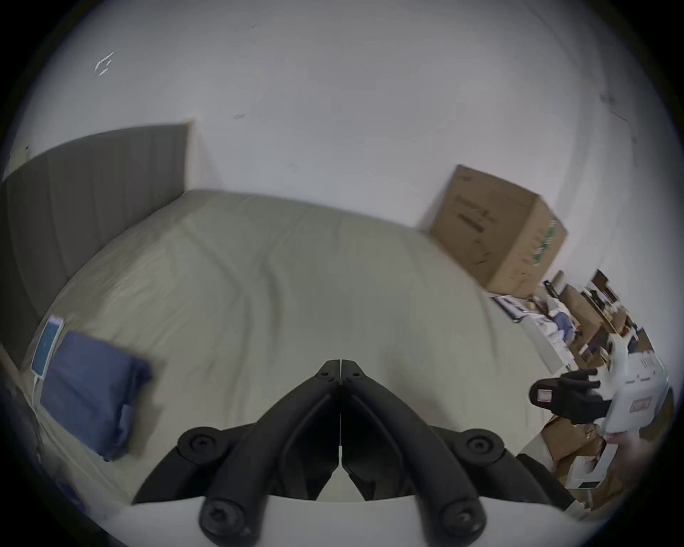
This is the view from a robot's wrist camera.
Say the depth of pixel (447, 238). It's roughly 1072 millimetres from the lens.
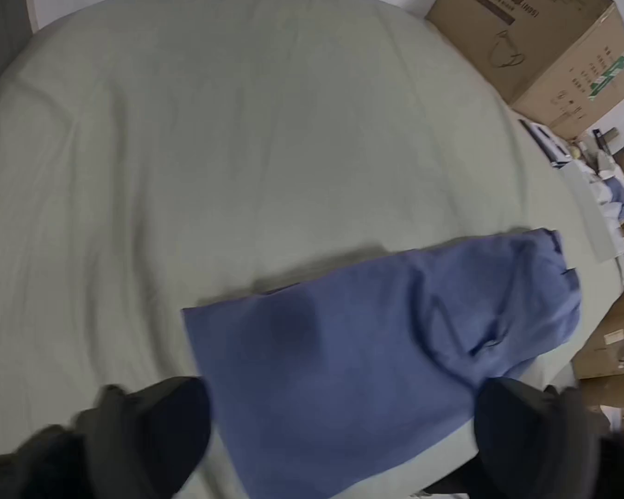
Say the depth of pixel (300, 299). It's roughly 190 millimetres from the lens.
